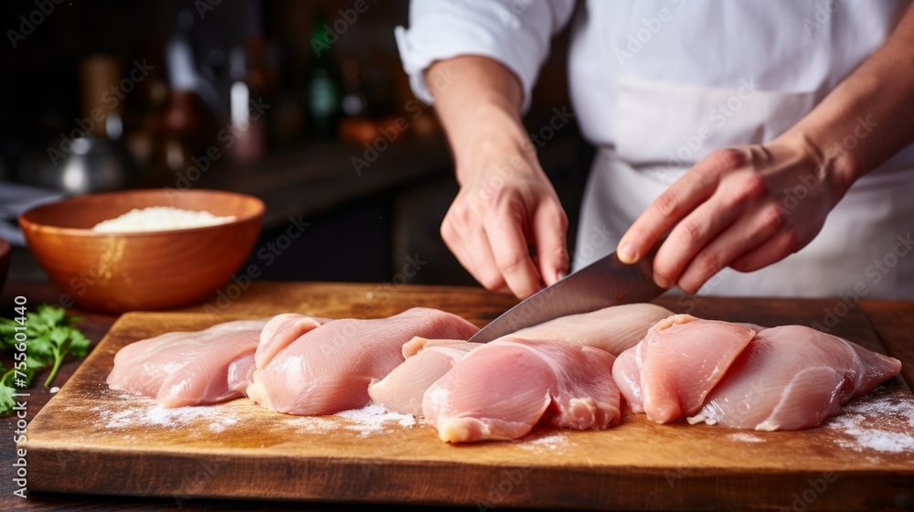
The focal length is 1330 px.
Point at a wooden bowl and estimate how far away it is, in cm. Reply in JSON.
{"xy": [140, 251], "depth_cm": 99.3}
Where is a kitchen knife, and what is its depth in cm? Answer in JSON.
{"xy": [579, 295], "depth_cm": 93.9}
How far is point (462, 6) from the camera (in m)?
1.134
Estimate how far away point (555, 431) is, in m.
0.815
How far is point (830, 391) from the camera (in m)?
0.830
